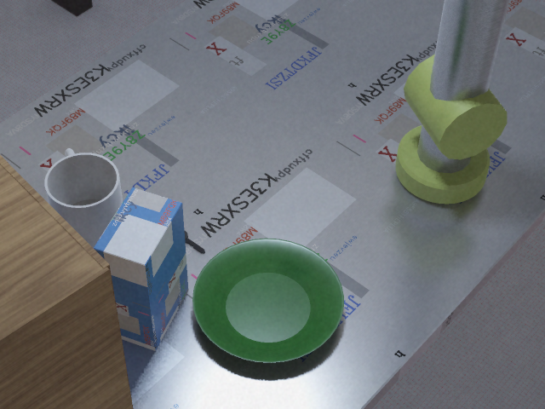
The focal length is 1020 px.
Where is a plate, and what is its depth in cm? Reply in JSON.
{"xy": [268, 300], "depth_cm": 120.7}
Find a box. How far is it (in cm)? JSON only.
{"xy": [146, 265], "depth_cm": 104.5}
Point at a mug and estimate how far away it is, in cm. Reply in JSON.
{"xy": [84, 188], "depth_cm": 128.7}
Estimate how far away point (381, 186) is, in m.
1.33
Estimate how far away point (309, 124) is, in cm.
140.5
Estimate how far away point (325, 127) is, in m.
1.40
